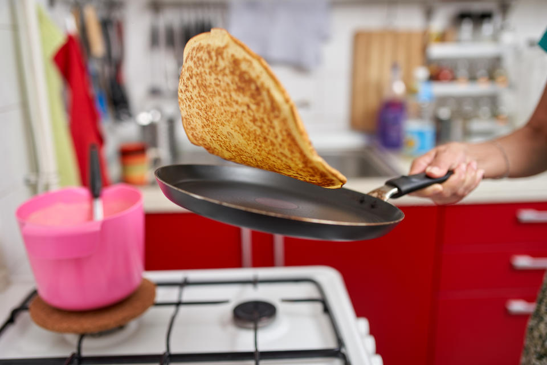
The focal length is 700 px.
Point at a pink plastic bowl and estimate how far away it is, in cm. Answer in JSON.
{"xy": [86, 248], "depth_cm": 91.1}
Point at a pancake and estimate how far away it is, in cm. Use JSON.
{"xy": [245, 110], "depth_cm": 77.4}
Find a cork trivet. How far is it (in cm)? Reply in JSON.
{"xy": [93, 315], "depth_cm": 95.5}
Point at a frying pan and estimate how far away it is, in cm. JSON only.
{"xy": [285, 201], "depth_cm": 93.3}
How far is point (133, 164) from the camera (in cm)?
174.8
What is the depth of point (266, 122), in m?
0.77
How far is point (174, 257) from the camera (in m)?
1.69
